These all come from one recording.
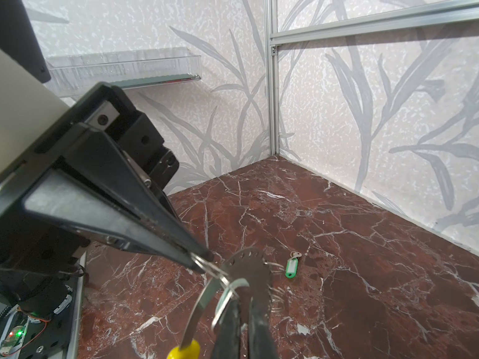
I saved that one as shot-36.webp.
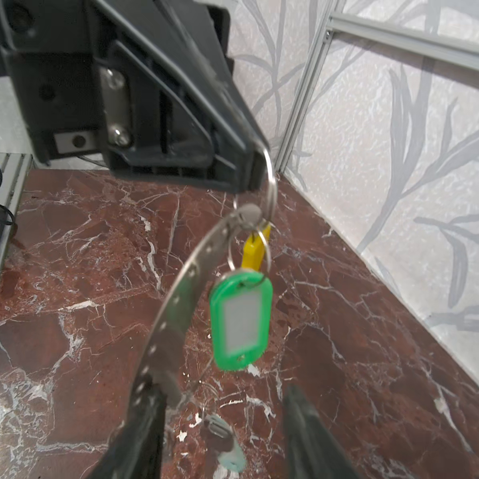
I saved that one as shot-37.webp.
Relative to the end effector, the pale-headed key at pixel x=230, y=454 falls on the right.
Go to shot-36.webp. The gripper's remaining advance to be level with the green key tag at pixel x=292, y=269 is 25.2 cm.
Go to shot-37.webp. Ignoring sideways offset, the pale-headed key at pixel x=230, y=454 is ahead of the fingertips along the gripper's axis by 11.1 cm.
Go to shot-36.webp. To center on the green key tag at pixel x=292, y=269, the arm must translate right.
